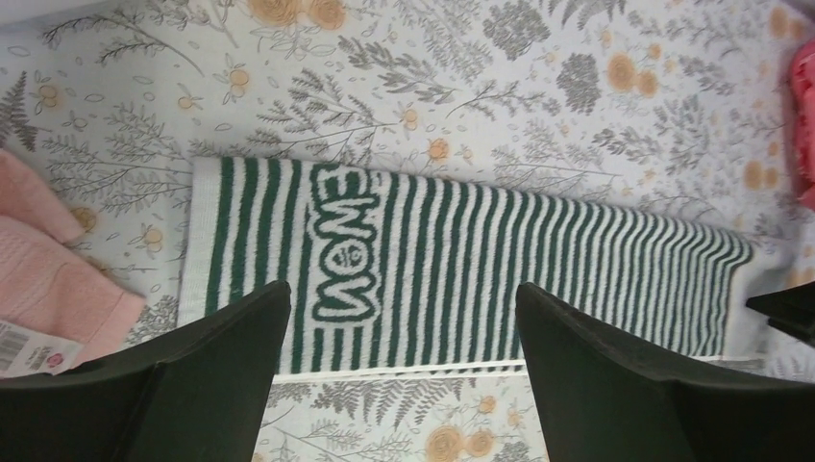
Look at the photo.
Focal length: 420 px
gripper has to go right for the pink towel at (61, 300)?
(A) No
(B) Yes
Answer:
(A)
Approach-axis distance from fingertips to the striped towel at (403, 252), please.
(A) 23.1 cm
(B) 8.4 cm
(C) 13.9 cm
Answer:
(C)
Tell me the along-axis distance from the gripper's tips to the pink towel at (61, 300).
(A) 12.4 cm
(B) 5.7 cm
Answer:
(B)
